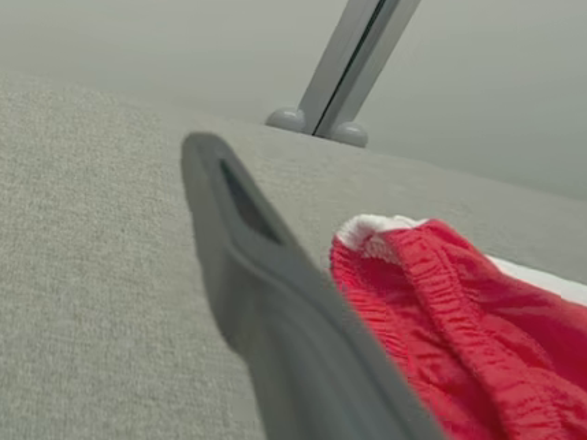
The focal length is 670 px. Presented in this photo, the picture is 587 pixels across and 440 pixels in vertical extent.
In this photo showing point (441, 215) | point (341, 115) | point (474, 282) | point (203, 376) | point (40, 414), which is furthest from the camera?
point (341, 115)

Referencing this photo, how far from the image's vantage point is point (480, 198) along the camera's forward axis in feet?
1.467

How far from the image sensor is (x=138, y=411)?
222mm

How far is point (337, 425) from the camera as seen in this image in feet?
0.231

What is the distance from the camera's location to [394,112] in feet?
2.579

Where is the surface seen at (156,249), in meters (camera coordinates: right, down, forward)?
(-0.056, 0.013, 0.284)

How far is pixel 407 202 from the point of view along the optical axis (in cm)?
40.2

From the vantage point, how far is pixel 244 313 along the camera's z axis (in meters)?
0.082

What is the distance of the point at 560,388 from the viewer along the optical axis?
0.846ft

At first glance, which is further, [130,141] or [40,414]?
[130,141]

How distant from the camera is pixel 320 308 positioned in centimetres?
7.9

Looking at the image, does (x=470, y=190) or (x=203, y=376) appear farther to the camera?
(x=470, y=190)

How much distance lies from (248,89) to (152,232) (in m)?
0.464

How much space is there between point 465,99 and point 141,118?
1.622 ft

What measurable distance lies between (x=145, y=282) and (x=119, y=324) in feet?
0.085

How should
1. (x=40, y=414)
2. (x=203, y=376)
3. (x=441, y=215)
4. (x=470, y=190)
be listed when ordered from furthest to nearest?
1. (x=470, y=190)
2. (x=441, y=215)
3. (x=203, y=376)
4. (x=40, y=414)

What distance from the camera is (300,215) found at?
35.1 centimetres

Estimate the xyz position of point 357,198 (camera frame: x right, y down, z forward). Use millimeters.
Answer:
(32, -12, 387)

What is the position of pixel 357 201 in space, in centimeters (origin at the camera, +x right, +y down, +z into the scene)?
(3.2, -1.1, 38.4)

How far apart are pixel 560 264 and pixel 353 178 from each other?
0.109 metres

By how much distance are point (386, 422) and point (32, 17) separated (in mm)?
657

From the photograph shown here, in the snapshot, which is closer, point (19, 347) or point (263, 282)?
point (263, 282)

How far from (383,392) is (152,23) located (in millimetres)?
640
